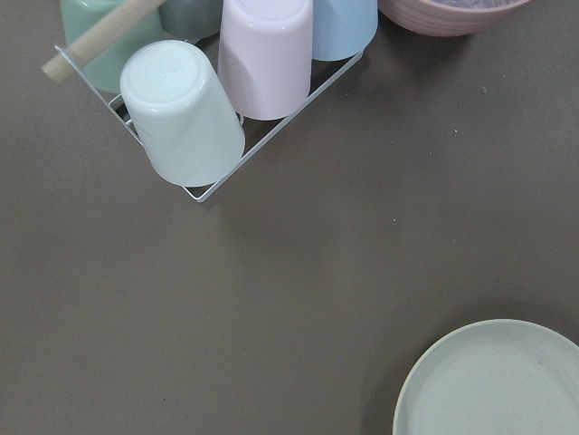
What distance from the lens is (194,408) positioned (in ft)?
1.231

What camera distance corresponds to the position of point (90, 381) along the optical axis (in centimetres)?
37.8

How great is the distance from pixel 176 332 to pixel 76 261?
0.383 ft

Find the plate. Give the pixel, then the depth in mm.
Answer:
[494, 389], 379 mm

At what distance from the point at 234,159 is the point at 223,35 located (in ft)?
0.283

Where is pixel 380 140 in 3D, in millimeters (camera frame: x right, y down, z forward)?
(90, -79, 419)

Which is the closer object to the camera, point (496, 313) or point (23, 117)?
point (496, 313)

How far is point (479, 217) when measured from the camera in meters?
0.407

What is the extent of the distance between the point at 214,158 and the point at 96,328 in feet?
0.684

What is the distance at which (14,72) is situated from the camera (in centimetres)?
42.7

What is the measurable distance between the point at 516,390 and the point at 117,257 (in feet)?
1.267

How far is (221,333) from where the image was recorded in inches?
15.20

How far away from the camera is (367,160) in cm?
41.5

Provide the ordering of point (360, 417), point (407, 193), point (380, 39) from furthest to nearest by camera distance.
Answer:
point (380, 39) > point (407, 193) > point (360, 417)

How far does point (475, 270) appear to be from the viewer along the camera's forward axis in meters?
0.398

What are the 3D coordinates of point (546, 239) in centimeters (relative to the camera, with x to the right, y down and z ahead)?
(24.7, 1.9, 40.3)

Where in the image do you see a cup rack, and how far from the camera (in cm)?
[266, 140], 41.4 cm

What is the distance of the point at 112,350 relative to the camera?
38.3 centimetres
